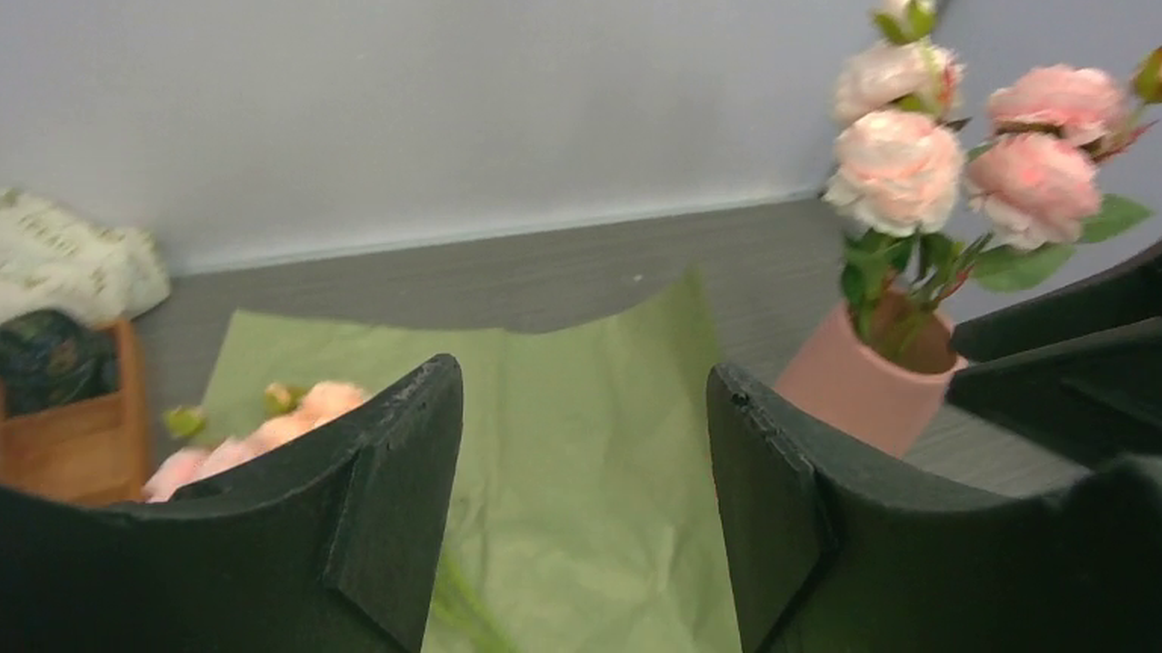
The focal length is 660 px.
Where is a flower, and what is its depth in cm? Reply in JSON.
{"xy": [893, 183], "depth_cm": 35.0}
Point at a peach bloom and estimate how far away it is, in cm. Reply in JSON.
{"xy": [1062, 97], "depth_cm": 38.4}
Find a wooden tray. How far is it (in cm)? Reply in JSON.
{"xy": [70, 452], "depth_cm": 54.2}
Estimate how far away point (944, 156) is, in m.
0.352
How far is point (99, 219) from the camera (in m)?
0.645
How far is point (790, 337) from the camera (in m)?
0.806
